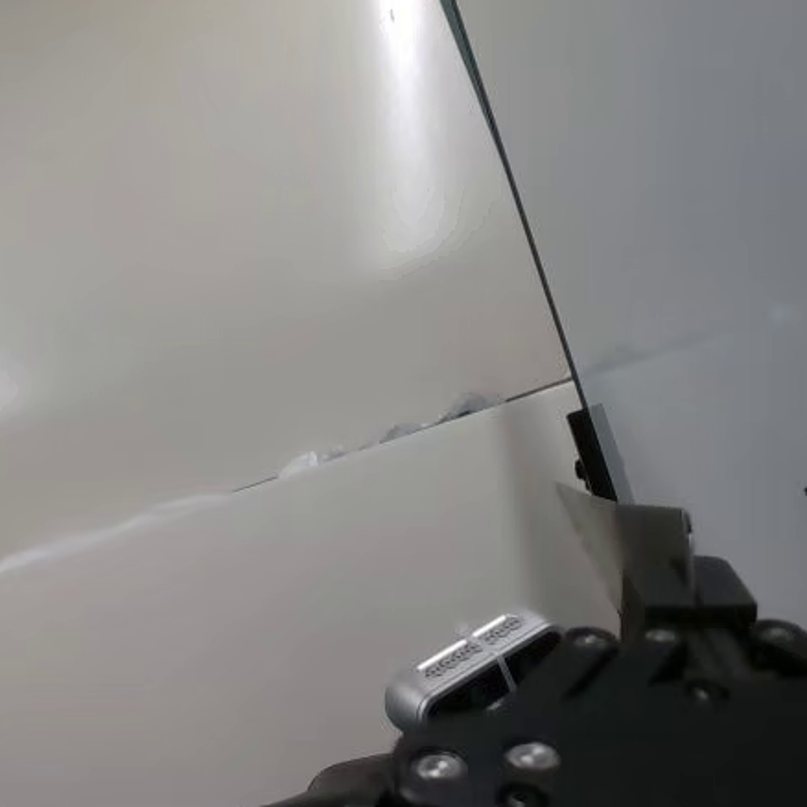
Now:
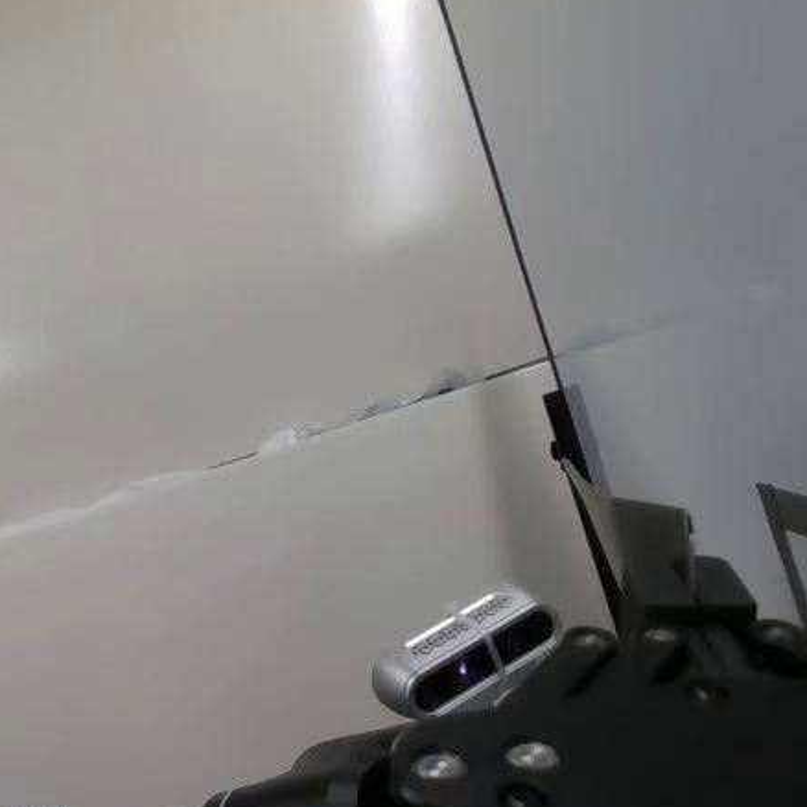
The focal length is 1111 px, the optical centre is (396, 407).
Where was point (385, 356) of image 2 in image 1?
[403, 380]
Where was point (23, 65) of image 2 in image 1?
[42, 97]
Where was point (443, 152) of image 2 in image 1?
[458, 179]
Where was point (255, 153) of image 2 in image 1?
[272, 182]
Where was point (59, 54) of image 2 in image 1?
[78, 86]
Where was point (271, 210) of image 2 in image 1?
[288, 238]
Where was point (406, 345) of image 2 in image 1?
[423, 369]
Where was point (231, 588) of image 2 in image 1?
[252, 611]
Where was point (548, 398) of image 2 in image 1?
[572, 418]
